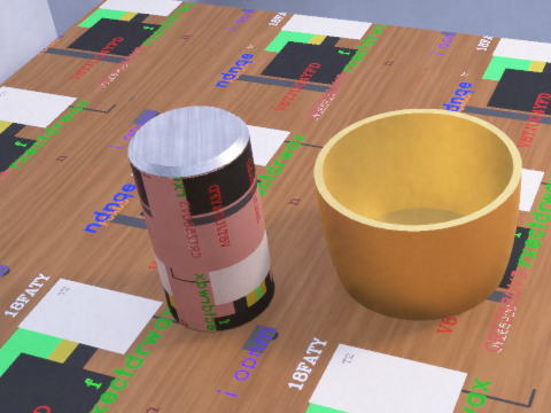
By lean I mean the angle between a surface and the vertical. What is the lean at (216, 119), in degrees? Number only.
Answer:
90
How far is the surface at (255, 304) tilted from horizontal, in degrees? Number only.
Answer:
90
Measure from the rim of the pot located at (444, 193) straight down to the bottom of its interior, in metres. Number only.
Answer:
0.071
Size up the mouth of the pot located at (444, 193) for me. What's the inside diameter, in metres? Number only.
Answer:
0.111
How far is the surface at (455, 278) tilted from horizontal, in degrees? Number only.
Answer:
85
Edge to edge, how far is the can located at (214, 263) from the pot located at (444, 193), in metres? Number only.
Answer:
0.033
